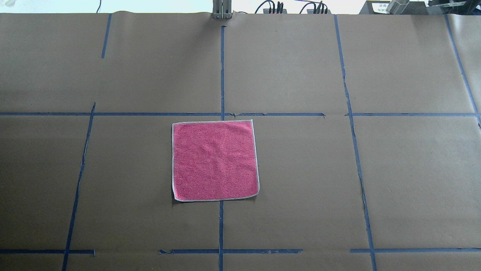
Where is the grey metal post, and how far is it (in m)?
(222, 9), 0.991 m
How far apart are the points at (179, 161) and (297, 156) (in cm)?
34.6
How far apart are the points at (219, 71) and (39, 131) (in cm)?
58.0
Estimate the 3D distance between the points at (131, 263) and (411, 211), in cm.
76.3
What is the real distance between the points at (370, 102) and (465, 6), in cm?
66.5
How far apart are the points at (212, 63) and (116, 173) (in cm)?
46.7
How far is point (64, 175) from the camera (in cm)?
82.1
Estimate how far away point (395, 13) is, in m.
1.05
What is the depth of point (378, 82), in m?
0.94
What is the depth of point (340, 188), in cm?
81.9
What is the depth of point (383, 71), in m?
0.95
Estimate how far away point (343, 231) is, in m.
0.78
